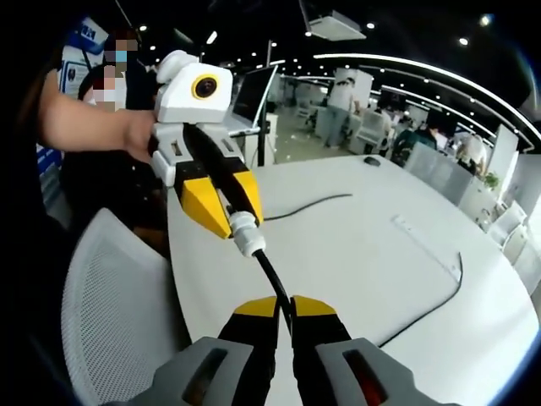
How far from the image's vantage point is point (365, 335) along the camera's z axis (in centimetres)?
21.4

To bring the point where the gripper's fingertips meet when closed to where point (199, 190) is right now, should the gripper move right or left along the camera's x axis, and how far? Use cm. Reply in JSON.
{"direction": "left", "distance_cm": 6.1}

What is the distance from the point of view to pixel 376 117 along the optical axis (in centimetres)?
225.1

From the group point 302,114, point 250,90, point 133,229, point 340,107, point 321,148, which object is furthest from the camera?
point 302,114

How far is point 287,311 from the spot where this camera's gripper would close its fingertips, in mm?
21

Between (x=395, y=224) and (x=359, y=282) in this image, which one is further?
(x=395, y=224)

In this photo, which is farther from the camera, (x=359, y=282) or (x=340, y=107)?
(x=340, y=107)

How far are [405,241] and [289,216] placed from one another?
330mm

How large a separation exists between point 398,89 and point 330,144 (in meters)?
3.340

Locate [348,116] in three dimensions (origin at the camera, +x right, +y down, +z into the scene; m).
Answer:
(1.354, -1.817, 2.948)

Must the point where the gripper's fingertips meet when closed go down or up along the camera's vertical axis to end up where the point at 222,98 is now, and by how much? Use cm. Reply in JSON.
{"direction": "up", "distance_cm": 16.9}

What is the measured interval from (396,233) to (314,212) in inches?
9.72

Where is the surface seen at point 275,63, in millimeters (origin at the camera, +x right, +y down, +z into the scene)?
(-107, -4201, 3847)

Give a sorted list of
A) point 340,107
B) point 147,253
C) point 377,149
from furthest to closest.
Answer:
point 340,107 → point 377,149 → point 147,253

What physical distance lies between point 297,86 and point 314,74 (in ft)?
2.451

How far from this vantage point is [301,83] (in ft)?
13.992

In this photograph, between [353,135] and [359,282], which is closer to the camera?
[359,282]

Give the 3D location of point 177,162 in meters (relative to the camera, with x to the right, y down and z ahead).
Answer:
(-0.078, -0.037, 0.120)

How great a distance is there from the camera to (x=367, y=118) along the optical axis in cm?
238.4

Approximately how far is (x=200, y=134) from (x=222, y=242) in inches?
10.09

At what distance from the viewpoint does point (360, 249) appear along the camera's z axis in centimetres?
37.0

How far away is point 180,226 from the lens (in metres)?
0.382

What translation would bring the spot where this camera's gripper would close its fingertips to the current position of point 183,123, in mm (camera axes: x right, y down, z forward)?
(-99, -148, 18)

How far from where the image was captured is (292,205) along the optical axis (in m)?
0.484

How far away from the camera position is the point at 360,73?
11.053ft

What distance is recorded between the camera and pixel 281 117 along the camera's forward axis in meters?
4.474

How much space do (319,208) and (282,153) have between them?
2.555m
